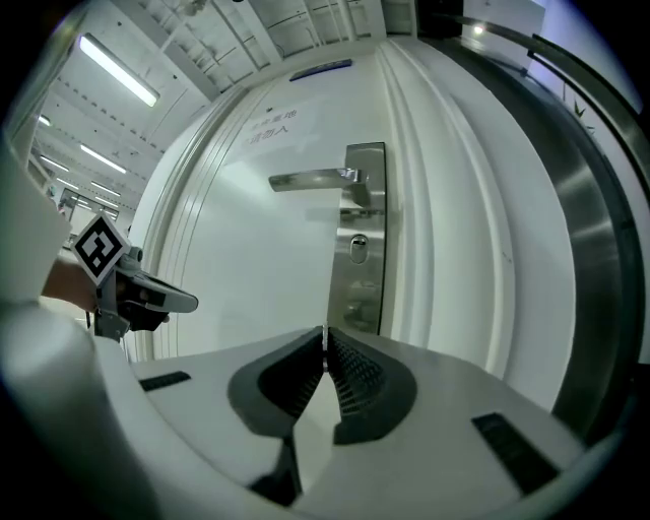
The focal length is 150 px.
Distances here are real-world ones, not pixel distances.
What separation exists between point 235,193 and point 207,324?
0.312m

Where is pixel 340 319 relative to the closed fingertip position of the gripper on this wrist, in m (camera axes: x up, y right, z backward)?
(-0.029, 0.024, -0.083)

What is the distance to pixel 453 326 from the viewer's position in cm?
12.0

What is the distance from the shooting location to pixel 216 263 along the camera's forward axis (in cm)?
29.5

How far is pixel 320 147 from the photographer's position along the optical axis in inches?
10.94

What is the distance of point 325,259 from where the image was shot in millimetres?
221

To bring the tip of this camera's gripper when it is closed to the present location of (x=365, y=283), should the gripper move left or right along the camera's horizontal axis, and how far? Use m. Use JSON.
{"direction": "right", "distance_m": 0.055}

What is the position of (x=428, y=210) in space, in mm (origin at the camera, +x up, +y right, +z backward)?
(54, 120, -160)

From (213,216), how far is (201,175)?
0.977ft

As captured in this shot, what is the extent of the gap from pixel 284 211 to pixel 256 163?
0.655ft

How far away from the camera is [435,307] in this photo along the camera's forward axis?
0.136 m

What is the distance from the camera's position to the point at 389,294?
0.586 ft

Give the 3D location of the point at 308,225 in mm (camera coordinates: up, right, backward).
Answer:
(48, -30, -242)

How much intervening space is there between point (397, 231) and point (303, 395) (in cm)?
20.2

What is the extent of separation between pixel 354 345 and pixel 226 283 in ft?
0.946

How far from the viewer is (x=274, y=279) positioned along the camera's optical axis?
0.239 m

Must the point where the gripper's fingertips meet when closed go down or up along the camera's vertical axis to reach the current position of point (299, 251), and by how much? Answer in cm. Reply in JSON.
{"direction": "up", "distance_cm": 6.0}

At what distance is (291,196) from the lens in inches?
10.53

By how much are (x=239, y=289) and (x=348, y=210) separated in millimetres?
237

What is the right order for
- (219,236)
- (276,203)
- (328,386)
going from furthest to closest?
(219,236) → (276,203) → (328,386)

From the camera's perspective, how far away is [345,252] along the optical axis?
0.205 metres

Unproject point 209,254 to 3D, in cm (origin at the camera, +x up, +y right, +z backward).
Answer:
(0.3, -27.7, -31.1)

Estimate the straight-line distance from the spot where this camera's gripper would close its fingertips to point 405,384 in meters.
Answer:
0.071

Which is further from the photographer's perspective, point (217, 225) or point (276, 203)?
point (217, 225)

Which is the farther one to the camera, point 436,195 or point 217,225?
point 217,225

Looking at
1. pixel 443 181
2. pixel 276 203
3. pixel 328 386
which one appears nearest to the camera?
pixel 443 181

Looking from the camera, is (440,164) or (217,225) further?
(217,225)
